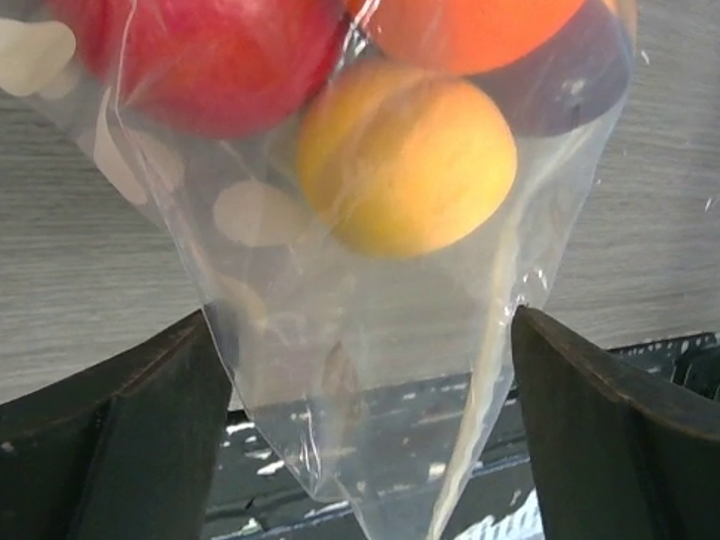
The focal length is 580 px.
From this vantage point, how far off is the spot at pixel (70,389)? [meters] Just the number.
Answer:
0.091
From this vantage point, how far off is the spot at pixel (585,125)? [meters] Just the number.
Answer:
0.295
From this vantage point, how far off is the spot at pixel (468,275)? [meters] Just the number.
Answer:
0.288
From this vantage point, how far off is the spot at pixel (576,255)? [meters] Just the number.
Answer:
0.326
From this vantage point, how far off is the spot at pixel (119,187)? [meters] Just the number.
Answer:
0.204
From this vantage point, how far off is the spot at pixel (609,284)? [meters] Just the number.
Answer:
0.347
